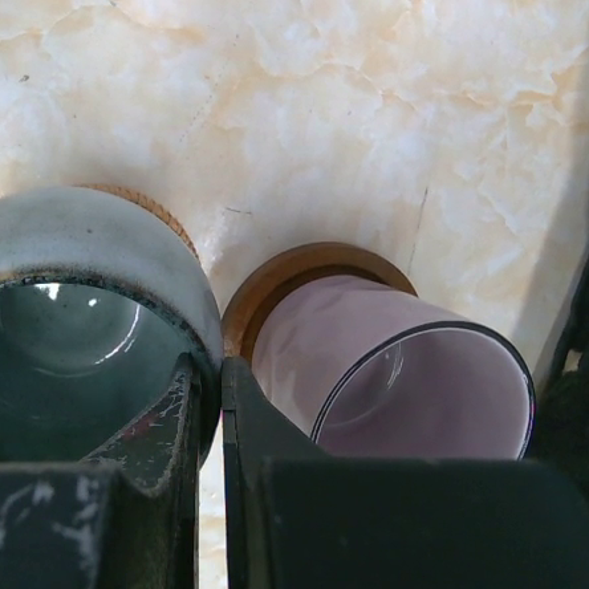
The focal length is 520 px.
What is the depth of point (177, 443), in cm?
8.1
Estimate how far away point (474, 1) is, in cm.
24.0
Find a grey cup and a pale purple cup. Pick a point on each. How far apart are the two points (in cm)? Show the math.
Grey cup: at (40, 327), depth: about 18.9 cm
Pale purple cup: at (382, 376), depth: about 26.3 cm
Gap in the image plane: about 14.9 cm
Depth gap = 26.3 - 18.9 = 7.4 cm
Distance = sqrt(gap in the image plane^2 + depth gap^2) = sqrt(14.9^2 + 7.4^2) = 16.6 cm
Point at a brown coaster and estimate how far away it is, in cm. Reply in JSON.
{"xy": [308, 263], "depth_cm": 24.4}
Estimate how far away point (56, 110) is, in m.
0.212
